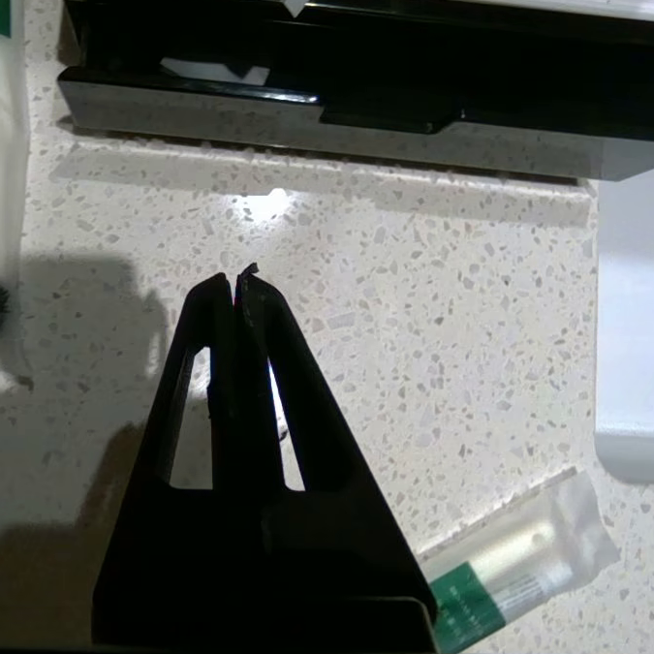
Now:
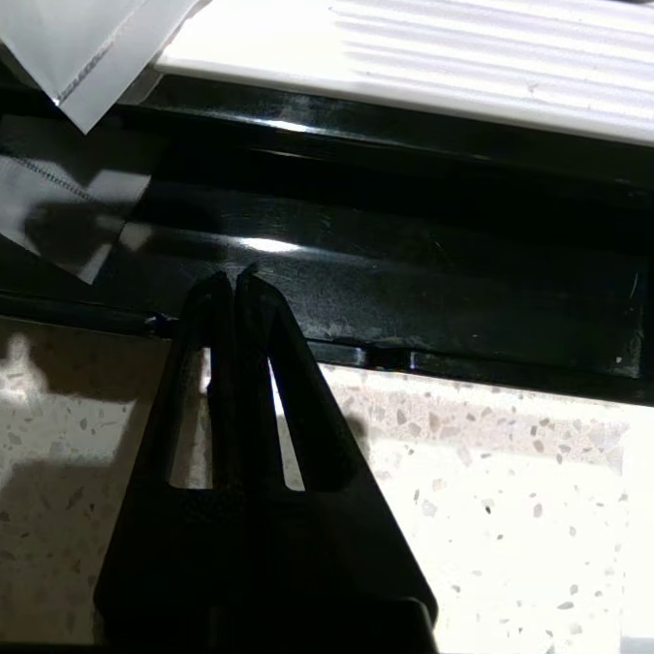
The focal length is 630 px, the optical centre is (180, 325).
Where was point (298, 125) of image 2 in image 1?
[398, 12]
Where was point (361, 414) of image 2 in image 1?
[422, 224]
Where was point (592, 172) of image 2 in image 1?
[560, 31]
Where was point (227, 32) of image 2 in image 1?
out of view
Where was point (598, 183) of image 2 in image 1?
[563, 37]
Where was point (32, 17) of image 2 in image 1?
out of view
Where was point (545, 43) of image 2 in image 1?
out of view
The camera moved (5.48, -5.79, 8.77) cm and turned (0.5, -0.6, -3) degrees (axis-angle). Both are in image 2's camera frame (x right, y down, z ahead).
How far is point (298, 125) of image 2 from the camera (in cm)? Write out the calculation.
Same point in image 1: (398, 12)
Lens distortion: small
Without the rotation = (398, 12) rotated by (-0.5, 0.6, 3) degrees = (420, 30)
Parallax in x = 420 - 298 = 122 px
Pixels from centre = 420 - 180 = 240 px
Depth = (focal length × move right - pixels from centre × move ahead) / parallax = (630 × 5.48 - 240 × 8.77) / 122 = (3452.4 - 2104.8) / 122 = 1347.6 / 122 = 11.0 cm
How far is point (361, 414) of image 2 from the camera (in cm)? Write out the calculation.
Same point in image 1: (422, 224)
Lens distortion: small
Without the rotation = (422, 224) rotated by (-0.5, 0.6, 3) degrees = (434, 242)
Parallax in y = 242 - 414 = -172 px
Pixels from centre = 242 - 325 = -83 px
Depth = (focal length × move down - pixels from centre × move ahead) / parallax = (630 × (-5.79) - (-83) × 8.77) / (-172) = (-3647.7 - (-727.91)) / (-172) = -2919.79 / (-172) = 17.0 cm
